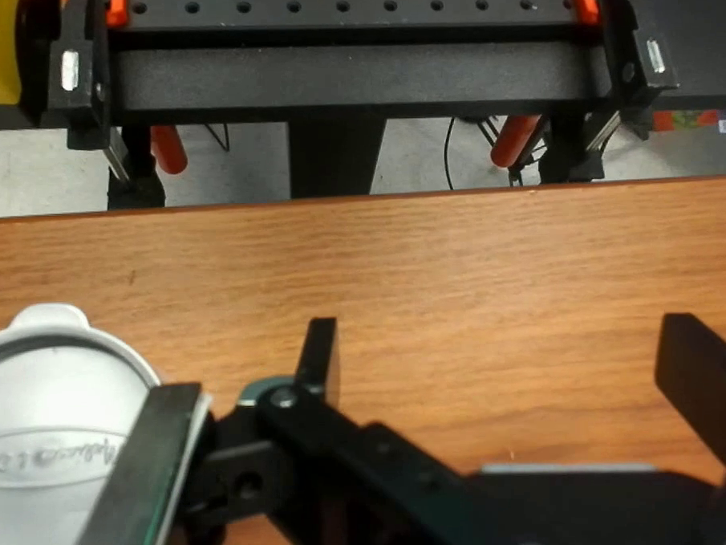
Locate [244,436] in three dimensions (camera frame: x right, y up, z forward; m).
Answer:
(-0.022, -0.031, 0.113)

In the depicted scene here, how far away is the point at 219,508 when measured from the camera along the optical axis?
0.373 feet

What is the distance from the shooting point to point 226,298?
9.04 inches

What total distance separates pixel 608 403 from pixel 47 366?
198 mm

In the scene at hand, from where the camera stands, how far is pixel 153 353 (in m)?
0.22

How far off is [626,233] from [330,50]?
0.18 metres

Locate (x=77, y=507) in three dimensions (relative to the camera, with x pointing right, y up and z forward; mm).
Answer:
(-72, -60, 154)

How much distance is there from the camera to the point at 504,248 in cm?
24.7

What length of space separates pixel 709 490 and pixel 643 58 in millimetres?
249

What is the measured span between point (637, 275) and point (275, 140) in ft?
3.00

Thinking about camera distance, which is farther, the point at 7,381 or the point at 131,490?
the point at 7,381

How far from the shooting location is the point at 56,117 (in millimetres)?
296

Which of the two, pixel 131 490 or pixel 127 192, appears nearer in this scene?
pixel 131 490

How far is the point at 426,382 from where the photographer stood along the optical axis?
0.749 feet

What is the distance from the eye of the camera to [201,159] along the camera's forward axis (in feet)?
3.50

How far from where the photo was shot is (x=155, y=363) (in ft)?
0.72

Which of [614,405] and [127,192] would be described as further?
[127,192]

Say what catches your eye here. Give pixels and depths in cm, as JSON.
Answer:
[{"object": "can", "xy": [14, 450], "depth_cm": 15.6}]
